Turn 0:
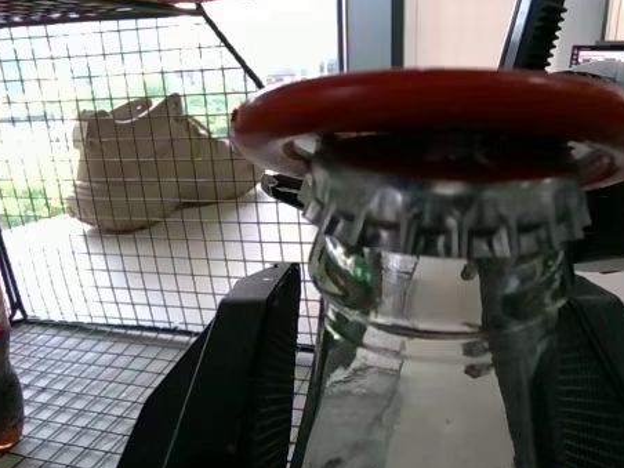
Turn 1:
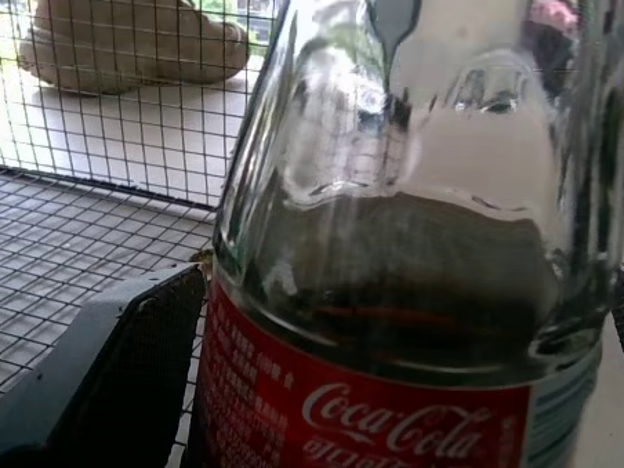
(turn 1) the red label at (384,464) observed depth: 5.4 centimeters.
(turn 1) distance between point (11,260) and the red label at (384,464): 23.8 centimeters.
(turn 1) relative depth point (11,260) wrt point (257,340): 18.8 centimeters.
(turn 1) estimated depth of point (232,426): 6.4 centimeters.
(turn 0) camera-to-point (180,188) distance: 62.2 centimeters.
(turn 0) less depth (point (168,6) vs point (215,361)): Point (215,361).
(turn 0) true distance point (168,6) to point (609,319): 25.3 centimeters.
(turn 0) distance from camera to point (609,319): 8.1 centimeters.
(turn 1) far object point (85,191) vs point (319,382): Point (85,191).
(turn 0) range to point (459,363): 7.1 centimeters.
